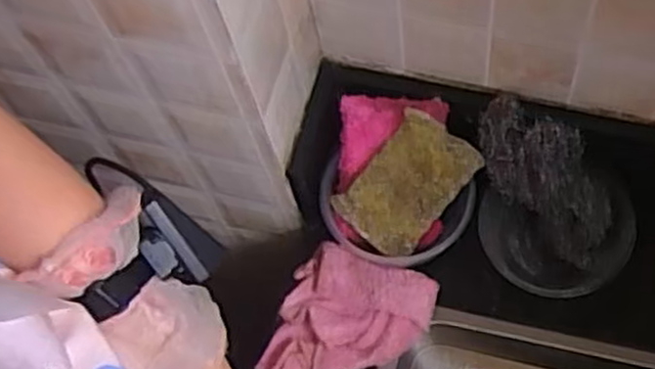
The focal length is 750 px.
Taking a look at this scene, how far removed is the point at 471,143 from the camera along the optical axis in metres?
0.661

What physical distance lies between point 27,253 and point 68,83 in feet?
0.551

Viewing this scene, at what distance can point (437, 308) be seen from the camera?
67.6cm

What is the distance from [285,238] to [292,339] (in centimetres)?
12.9

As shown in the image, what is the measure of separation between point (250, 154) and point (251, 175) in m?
0.043

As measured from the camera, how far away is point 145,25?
51.6 cm

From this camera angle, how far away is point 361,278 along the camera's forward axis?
0.675 meters

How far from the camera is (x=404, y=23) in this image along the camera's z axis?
0.621 meters

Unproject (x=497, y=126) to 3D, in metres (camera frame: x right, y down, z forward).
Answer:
(0.147, -0.050, 0.645)

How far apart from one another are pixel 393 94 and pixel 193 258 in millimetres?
240

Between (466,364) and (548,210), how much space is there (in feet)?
0.547

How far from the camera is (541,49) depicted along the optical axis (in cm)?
59.3

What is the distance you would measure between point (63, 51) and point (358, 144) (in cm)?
23.5

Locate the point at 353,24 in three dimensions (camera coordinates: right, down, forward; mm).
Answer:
(24, -130, 643)

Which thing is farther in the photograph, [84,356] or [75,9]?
[75,9]

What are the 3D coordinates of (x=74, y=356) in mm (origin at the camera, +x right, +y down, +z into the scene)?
(-146, 103, 471)

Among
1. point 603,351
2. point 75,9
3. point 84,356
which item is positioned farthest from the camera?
point 603,351

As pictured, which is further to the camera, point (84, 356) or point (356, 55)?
point (356, 55)

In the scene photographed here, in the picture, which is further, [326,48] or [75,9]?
[326,48]

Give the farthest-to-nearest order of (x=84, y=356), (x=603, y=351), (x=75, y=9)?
(x=603, y=351)
(x=75, y=9)
(x=84, y=356)

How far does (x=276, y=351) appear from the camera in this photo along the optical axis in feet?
2.204

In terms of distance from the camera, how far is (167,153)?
0.683 m

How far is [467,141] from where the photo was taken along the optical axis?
2.172 ft
